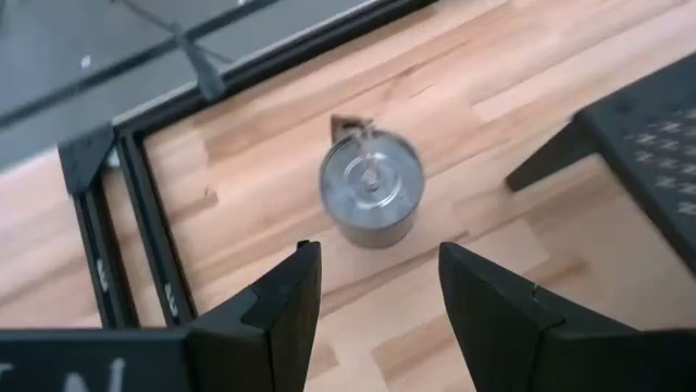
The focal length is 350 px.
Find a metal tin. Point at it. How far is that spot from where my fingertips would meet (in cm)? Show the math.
Where the fingertips would meet: at (383, 261), depth ≈ 11.0 cm
Metal tin: at (371, 173), depth ≈ 25.5 cm
Ahead = object depth - fingertip depth = 25.5 - 11.0 = 14.5 cm
Right of the fingertips ≈ 0.5 cm
Down from the fingertips ≈ -3.8 cm
Straight-line distance = sqrt(ahead^2 + right^2 + down^2) = sqrt(14.5^2 + 0.5^2 + (-3.8)^2) = 15.0 cm
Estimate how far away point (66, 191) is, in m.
0.38
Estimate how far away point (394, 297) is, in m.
0.31
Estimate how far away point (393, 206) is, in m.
0.25
